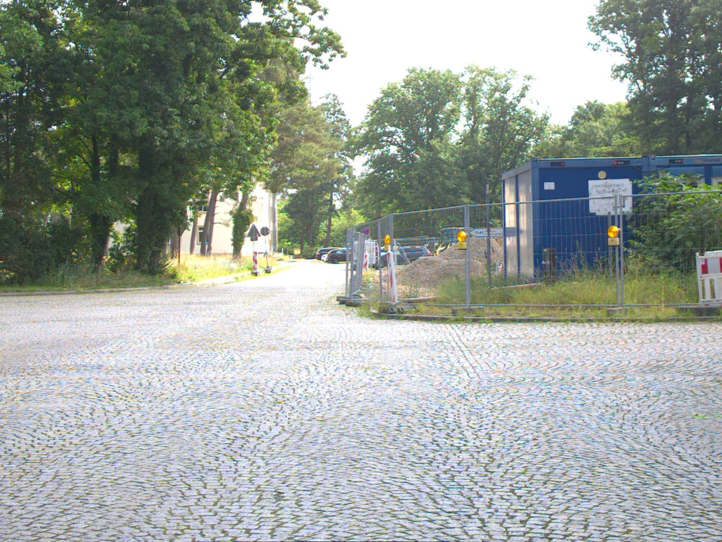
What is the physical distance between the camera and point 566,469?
1040 cm

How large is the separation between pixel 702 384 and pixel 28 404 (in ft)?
23.1

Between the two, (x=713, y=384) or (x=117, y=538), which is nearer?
(x=117, y=538)

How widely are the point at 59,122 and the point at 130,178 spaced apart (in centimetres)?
368

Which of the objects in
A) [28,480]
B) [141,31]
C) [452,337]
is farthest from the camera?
[141,31]

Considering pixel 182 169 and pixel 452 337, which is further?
pixel 182 169

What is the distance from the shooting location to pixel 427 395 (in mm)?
15418

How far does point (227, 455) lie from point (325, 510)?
2.31 meters

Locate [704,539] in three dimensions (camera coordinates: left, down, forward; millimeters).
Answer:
(-1760, 1366, 7962)

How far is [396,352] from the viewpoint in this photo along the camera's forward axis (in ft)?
68.2

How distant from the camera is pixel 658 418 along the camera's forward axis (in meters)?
13.7

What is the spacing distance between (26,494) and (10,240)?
53.3m

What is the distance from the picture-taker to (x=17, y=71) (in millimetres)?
54121

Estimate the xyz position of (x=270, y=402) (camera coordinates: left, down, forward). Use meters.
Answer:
(0.86, 1.24, 14.78)

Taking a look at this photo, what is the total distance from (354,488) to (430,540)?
1695 millimetres

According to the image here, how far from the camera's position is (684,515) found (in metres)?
8.71

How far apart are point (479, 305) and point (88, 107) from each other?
41642 millimetres

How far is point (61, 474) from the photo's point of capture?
9.95 metres

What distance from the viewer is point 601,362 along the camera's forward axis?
62.3 ft

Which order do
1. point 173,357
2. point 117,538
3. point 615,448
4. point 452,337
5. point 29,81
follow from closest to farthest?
1. point 117,538
2. point 615,448
3. point 173,357
4. point 452,337
5. point 29,81

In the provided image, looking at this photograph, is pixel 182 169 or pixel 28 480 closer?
pixel 28 480

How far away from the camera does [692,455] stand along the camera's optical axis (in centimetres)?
1124

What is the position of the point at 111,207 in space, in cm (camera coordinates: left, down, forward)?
(1009, -257, 6244)
